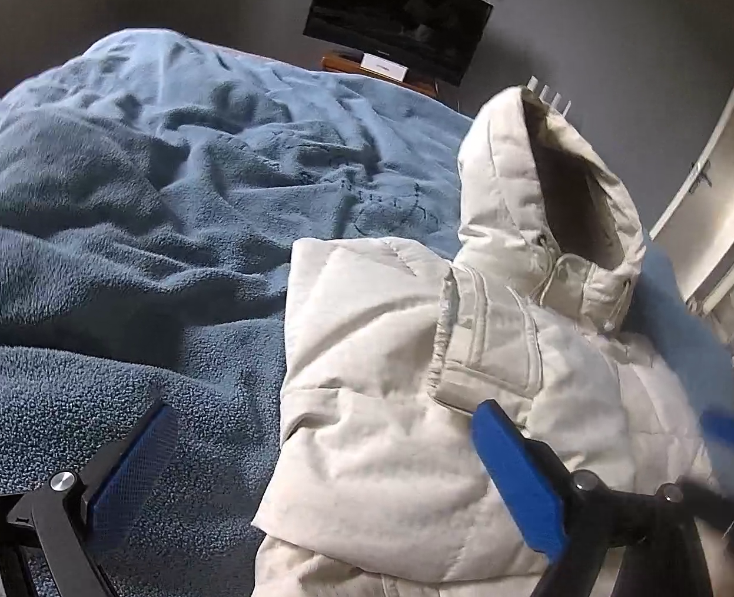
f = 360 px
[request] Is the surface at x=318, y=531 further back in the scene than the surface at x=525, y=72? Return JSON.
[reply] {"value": false}
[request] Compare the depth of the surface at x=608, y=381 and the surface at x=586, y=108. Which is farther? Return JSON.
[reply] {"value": "surface at x=586, y=108"}
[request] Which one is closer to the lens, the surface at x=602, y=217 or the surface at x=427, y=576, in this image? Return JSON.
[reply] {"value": "surface at x=427, y=576"}
